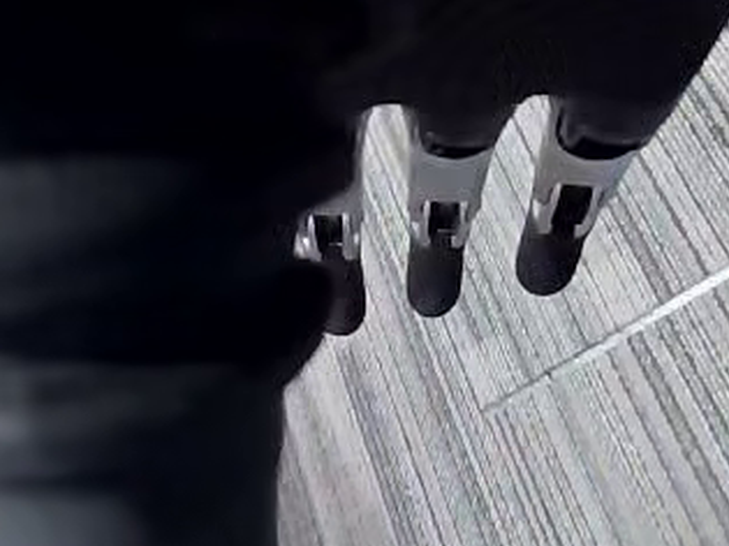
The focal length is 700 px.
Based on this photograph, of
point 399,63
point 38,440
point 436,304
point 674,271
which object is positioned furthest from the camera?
point 674,271

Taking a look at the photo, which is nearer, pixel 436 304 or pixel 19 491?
pixel 19 491

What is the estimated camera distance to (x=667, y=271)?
0.483 m

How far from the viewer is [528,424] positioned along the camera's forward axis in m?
0.513

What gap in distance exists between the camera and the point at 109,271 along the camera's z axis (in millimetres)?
47

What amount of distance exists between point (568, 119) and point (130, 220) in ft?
0.296

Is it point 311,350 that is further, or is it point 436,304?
point 436,304

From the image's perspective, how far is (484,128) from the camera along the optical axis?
0.127 m

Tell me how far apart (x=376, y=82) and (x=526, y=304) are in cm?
49.4

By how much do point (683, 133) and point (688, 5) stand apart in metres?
0.473

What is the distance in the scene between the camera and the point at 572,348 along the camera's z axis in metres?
0.509

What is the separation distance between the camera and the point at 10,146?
0.143ft

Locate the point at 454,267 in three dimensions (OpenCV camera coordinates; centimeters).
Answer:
(2.3, -0.1, 17.9)

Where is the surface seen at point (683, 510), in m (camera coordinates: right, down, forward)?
(0.209, 0.153, 0.427)

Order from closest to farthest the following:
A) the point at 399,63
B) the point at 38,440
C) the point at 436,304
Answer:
1. the point at 38,440
2. the point at 399,63
3. the point at 436,304

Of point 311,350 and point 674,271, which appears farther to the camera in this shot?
point 674,271

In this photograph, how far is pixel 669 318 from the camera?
1.549 feet

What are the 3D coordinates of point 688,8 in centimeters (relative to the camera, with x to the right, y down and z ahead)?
(3.5, -2.8, 7.9)

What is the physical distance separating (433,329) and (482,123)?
1.573 feet

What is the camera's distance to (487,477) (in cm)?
52.1

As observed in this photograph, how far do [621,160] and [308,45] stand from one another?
96 mm

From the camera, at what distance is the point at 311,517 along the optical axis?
0.620m

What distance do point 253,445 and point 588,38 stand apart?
0.057 m
